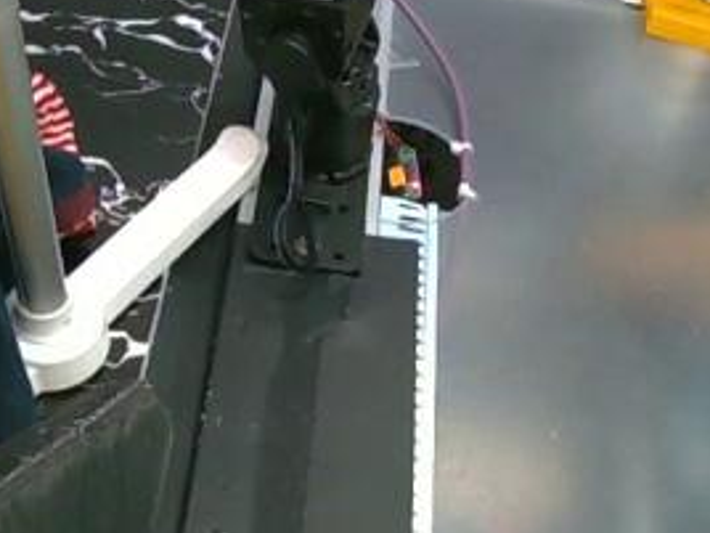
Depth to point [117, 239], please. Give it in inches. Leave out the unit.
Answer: 24.1
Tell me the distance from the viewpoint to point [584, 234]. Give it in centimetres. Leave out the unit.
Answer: 70.8
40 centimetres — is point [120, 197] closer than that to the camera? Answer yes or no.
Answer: No.
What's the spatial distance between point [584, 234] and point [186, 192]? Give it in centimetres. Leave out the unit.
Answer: 26.9
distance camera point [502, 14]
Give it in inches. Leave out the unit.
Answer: 33.3
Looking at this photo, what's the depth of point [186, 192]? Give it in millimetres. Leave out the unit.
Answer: 643
